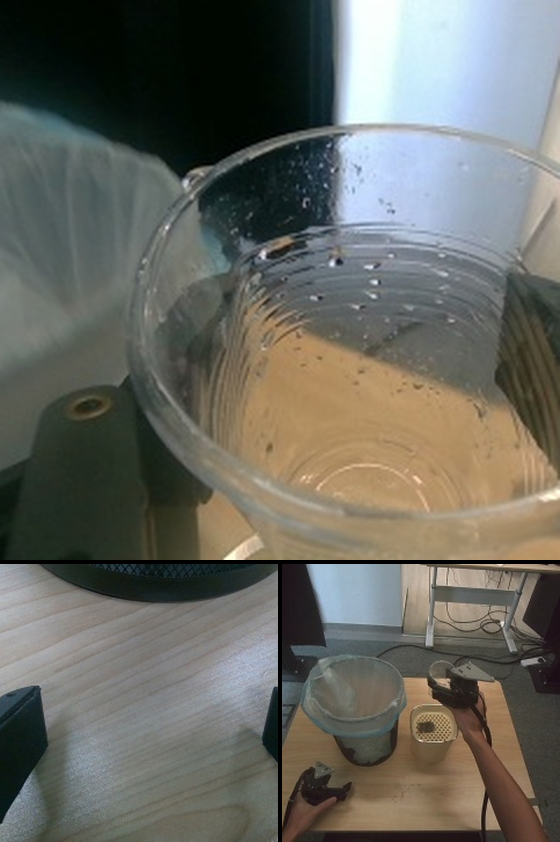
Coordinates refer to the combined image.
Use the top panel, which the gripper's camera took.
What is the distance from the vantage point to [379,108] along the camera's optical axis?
5.695 feet

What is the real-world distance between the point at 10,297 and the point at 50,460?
0.935ft

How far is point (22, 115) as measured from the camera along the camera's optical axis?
31.1cm

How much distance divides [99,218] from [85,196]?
14mm

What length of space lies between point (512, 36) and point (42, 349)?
1.586 metres

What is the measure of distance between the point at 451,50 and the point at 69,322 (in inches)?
61.54

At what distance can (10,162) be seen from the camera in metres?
0.308

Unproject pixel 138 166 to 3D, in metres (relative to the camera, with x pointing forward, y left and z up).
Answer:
(0.276, 0.073, 0.060)

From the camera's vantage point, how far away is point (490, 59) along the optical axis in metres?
1.487

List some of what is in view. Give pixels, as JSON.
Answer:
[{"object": "cup", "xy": [407, 350]}]

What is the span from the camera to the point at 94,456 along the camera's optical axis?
6.4cm

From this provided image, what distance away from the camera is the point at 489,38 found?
1.466 m

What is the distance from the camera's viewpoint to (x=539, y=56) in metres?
1.422

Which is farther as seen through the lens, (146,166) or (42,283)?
(42,283)

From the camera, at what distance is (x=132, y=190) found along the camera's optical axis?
0.927 ft

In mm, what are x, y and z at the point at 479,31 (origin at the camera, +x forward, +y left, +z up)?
(1470, -603, 751)

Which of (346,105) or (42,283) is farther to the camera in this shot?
(346,105)
